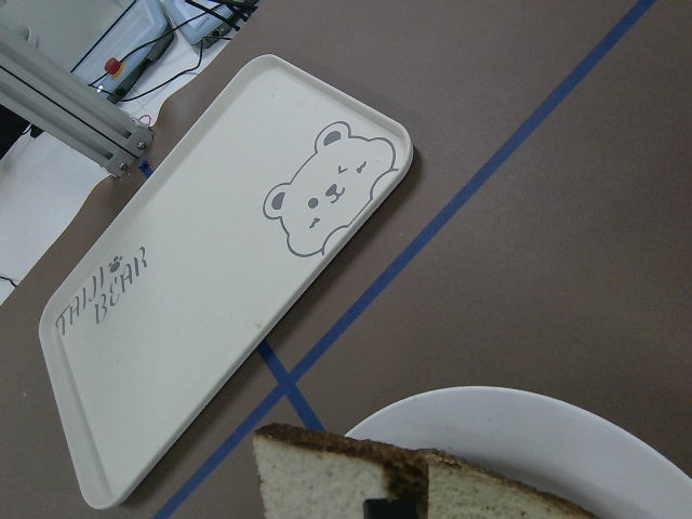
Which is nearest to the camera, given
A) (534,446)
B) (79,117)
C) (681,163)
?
(534,446)

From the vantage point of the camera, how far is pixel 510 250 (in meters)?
0.305

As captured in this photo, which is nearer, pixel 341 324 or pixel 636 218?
pixel 636 218

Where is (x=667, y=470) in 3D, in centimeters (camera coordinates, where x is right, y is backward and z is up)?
(12.5, -19.2, -8.3)

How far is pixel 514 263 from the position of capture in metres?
0.301

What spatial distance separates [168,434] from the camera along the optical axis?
38.5 centimetres

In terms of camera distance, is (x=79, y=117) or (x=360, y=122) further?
(x=79, y=117)

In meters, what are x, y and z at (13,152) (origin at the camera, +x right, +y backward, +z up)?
(-0.768, -1.147, 0.242)

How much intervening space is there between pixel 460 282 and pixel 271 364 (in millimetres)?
148

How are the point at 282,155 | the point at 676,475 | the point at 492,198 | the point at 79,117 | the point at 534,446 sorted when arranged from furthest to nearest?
the point at 79,117 → the point at 282,155 → the point at 492,198 → the point at 534,446 → the point at 676,475

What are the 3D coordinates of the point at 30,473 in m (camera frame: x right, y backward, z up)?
(-0.289, -0.454, -0.197)

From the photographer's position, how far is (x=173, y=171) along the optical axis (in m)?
0.532

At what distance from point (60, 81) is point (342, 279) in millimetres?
373

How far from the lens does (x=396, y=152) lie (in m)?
0.380

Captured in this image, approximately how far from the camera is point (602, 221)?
0.931 ft

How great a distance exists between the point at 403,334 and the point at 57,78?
43.8 cm

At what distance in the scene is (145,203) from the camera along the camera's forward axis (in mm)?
535

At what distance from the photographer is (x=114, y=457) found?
15.98 inches

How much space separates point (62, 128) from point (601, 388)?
0.547 m

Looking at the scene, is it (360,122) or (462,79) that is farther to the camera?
(360,122)

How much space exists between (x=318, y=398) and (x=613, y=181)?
0.742 ft

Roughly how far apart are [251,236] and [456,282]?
0.192 m

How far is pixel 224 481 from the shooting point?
0.343 metres
